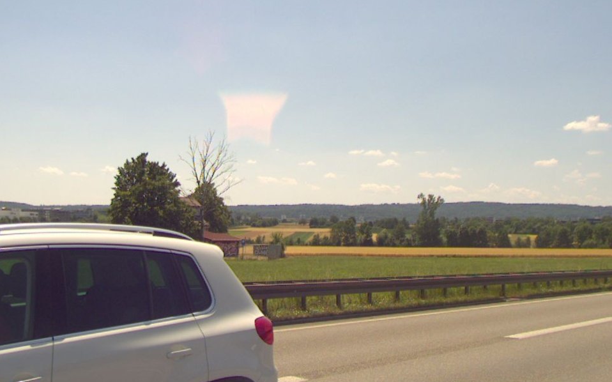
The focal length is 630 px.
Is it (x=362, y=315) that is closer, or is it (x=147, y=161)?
(x=362, y=315)

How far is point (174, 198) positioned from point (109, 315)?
7268 centimetres

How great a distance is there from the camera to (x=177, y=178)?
7855 cm

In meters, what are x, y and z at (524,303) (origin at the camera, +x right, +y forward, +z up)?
(6.48, 20.20, -3.30)

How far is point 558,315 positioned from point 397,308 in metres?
3.74

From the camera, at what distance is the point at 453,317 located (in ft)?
50.0

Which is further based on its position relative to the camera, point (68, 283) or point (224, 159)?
point (224, 159)

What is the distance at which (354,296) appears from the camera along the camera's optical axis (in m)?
17.1

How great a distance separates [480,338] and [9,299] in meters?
9.99

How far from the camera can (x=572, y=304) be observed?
64.7 feet

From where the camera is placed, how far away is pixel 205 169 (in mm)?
78639

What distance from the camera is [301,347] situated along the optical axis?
1006 centimetres

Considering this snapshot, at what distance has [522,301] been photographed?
20.4 metres

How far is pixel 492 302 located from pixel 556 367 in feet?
37.9

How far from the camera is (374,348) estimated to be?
10.1 metres

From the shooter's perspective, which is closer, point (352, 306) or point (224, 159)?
point (352, 306)

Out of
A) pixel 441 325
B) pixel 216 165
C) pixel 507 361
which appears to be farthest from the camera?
pixel 216 165

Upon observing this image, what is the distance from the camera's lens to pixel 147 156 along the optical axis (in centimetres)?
7818

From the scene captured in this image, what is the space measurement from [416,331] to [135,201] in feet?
209

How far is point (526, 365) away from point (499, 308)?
31.2 feet

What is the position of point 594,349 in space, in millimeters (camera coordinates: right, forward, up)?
(4456, 10617, -2418)

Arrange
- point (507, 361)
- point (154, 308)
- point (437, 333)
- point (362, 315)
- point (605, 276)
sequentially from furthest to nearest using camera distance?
point (605, 276)
point (362, 315)
point (437, 333)
point (507, 361)
point (154, 308)

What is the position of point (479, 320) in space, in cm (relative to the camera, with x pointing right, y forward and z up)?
(379, 1467, -279)
